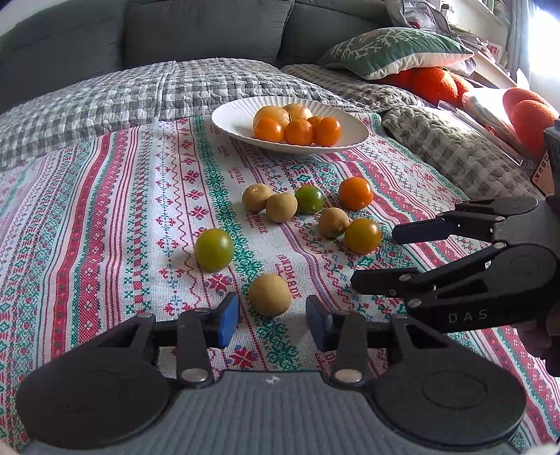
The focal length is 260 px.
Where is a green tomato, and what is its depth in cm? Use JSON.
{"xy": [214, 244], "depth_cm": 17.1}
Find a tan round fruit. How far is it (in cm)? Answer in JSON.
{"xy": [269, 291], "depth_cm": 15.3}
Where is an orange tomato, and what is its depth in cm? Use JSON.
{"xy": [354, 190], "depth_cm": 23.8}
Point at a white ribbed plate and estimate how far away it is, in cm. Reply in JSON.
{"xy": [232, 117], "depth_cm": 33.1}
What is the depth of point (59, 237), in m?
0.18
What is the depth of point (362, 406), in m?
0.05
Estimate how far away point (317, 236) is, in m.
0.22
